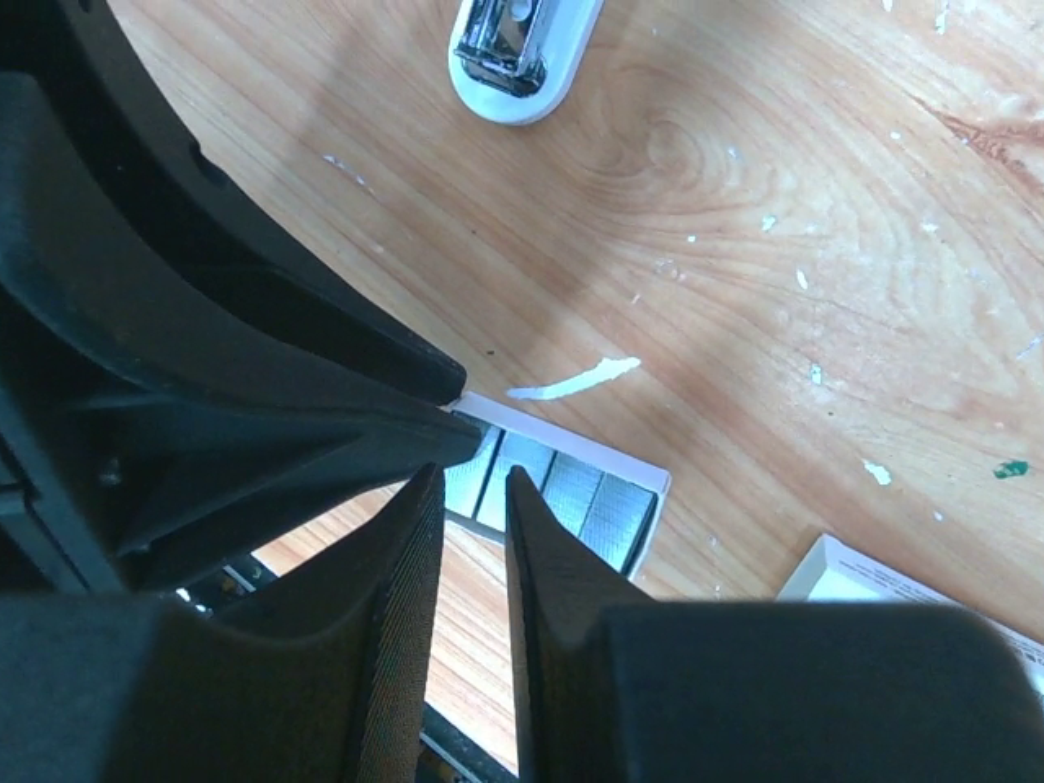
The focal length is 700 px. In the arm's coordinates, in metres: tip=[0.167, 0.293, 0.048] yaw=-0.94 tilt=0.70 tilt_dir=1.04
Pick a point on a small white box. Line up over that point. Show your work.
Small white box: pixel (840, 575)
Going straight down, the gripper lands at: (520, 434)
Error right in the image: about 0.075 m
Error up in the image: about -0.019 m
Image right, in the arm's axes = (cos(yaw), sin(yaw)) = (cos(-0.94), sin(-0.94)) = (0.590, -0.808)
Image up, in the arm's axes = (-sin(yaw), cos(yaw)) = (0.808, 0.590)
Move = error right * image right + error up * image up = 0.075 * (0.590, -0.808) + (-0.019) * (0.808, 0.590) = (0.029, -0.072) m
Target = tip + move = (0.167, 0.293) + (0.029, -0.072) = (0.196, 0.221) m
Distance to move = sqrt(0.029^2 + (-0.072)^2) = 0.078 m
Lined up already (within 0.02 m)? 0.078 >= 0.02, so no
